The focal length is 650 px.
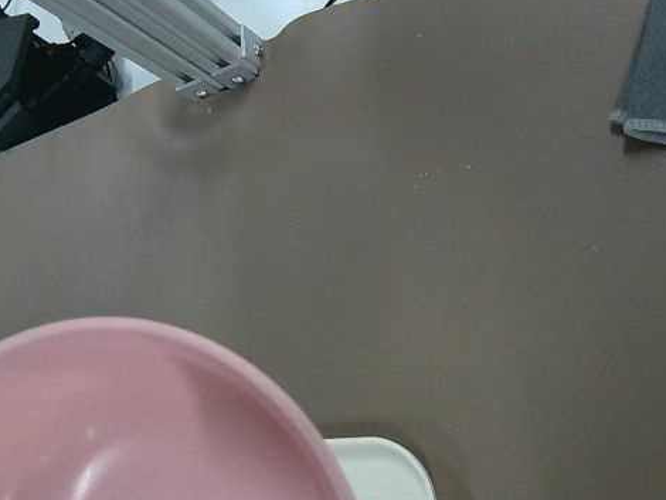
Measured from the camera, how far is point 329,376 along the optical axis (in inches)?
15.82

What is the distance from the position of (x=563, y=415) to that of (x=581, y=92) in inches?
6.76

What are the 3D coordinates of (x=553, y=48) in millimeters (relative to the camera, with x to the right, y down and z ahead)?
(124, -113, 371)

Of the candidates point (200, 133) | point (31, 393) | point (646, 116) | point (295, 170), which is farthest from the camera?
point (200, 133)

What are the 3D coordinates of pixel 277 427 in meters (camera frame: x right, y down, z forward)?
(-0.016, 0.050, 0.187)

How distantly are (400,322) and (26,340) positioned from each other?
0.239 m

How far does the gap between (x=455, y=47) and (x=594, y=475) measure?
251mm

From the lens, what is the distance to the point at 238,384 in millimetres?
186

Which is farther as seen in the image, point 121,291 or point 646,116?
point 121,291

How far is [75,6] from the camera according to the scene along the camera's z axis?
0.382 m

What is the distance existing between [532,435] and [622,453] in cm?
4.2

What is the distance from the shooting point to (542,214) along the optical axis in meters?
0.357

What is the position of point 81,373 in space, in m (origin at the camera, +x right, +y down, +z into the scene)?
(-0.074, 0.036, 0.192)

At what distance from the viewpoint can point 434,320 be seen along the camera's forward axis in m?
0.375

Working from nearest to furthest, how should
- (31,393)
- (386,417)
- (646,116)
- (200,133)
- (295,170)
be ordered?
1. (31,393)
2. (646,116)
3. (386,417)
4. (295,170)
5. (200,133)

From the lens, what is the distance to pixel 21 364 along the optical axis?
0.187 m

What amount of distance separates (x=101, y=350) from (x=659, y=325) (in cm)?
26.0

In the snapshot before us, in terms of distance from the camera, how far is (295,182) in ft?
1.450

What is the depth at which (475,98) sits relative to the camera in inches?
15.31

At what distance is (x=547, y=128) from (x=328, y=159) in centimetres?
14.0

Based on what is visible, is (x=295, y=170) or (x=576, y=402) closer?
(x=576, y=402)

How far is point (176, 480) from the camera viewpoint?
197mm

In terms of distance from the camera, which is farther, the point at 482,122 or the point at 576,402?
the point at 482,122
